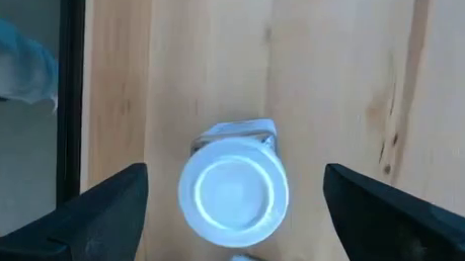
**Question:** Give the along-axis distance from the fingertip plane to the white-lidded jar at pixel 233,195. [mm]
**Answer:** 15 millimeters

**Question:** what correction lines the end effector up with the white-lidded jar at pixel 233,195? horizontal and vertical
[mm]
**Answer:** 0 millimeters to the left, 17 millimeters down

